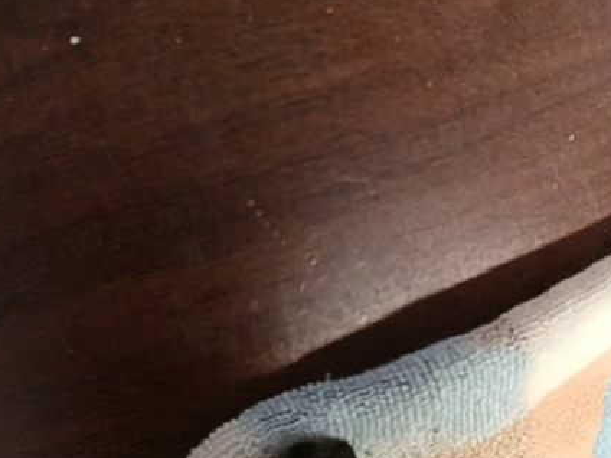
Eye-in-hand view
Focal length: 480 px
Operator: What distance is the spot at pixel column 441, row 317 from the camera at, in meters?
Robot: 0.101 m.
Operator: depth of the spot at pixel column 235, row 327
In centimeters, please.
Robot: 8.9 cm.
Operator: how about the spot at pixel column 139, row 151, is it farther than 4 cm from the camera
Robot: Yes.
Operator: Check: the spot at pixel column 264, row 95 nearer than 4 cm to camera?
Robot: No.
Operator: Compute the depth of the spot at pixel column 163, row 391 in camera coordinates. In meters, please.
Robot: 0.088 m.
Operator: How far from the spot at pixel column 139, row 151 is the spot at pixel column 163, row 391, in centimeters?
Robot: 4.5 cm.
